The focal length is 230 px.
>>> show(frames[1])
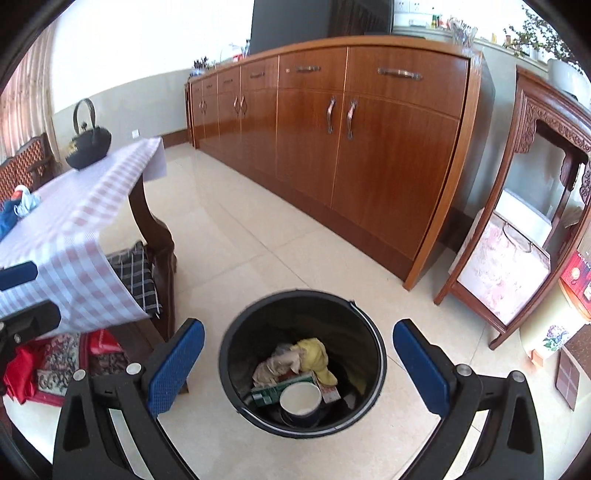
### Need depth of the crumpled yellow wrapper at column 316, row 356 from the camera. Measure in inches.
16.4

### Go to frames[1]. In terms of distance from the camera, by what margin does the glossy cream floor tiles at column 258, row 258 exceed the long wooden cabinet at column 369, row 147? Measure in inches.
7.2

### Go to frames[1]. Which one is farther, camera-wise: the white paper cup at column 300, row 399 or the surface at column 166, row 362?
white paper cup at column 300, row 399

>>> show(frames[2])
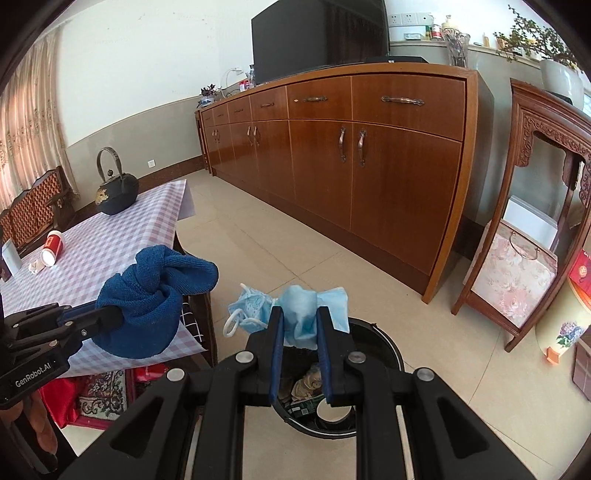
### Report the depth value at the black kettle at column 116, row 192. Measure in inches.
17.0

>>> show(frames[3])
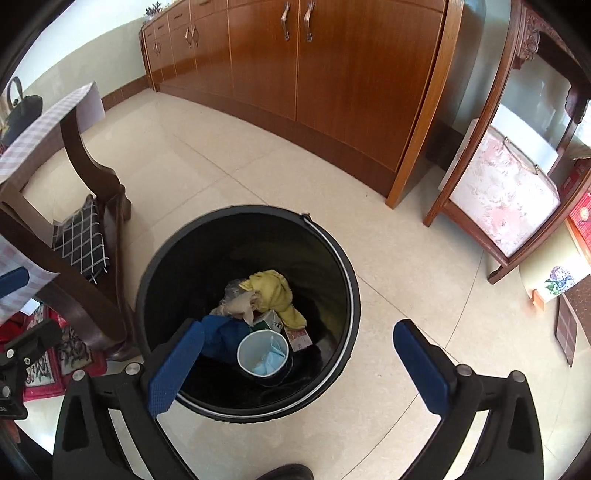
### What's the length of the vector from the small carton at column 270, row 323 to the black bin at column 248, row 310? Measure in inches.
2.2

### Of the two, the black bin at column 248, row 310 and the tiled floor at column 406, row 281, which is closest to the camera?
black bin

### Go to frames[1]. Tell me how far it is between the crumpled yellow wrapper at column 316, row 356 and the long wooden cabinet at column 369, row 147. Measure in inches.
23.4

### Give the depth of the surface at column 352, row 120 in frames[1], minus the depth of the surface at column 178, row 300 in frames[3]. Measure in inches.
13.3

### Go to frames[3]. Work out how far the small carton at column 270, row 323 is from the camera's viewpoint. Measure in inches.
13.4

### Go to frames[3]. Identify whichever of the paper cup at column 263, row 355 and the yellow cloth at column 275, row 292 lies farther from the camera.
yellow cloth

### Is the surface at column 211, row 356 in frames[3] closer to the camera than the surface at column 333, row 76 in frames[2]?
Yep.

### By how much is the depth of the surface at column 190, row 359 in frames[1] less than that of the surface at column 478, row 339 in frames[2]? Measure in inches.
18.4

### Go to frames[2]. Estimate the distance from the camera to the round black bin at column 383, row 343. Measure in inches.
15.2

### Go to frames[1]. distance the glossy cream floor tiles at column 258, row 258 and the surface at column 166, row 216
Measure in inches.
24.1

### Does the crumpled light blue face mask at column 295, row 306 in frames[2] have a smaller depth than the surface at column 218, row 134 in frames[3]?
Yep.

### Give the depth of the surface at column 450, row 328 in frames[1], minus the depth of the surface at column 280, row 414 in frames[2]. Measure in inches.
11.6

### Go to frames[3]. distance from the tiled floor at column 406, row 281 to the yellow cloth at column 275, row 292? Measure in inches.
12.8

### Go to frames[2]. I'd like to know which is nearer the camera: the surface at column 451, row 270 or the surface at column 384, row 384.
surface at column 384, row 384

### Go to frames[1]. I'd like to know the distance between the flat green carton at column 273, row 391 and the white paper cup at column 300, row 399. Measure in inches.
3.0

